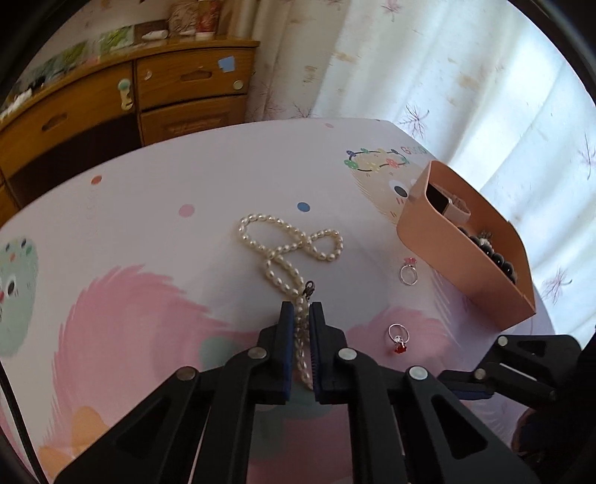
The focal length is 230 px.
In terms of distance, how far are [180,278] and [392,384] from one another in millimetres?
122

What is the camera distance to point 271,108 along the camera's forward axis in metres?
0.543

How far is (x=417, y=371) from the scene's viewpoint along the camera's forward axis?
0.213 ft

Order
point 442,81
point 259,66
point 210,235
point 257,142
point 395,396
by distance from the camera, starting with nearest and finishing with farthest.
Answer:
point 395,396, point 210,235, point 257,142, point 442,81, point 259,66

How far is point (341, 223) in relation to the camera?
0.590ft

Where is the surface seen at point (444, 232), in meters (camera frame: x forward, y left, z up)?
(0.153, -0.116, 0.016)

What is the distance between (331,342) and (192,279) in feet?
0.287

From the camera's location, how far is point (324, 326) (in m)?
0.099

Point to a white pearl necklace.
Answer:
(291, 242)

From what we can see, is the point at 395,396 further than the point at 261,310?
No

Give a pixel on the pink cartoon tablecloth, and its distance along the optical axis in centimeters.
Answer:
[149,209], 14.4 centimeters

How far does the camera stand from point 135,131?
0.450 m

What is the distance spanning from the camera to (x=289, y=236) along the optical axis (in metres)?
0.160

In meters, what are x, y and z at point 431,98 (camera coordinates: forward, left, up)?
(0.288, -0.240, 0.275)

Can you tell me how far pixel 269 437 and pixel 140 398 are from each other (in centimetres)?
7.0

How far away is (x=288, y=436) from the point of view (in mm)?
90

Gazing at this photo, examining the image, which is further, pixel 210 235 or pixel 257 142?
pixel 257 142

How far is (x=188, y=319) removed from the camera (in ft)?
0.370

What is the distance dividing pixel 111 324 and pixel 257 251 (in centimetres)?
10.5
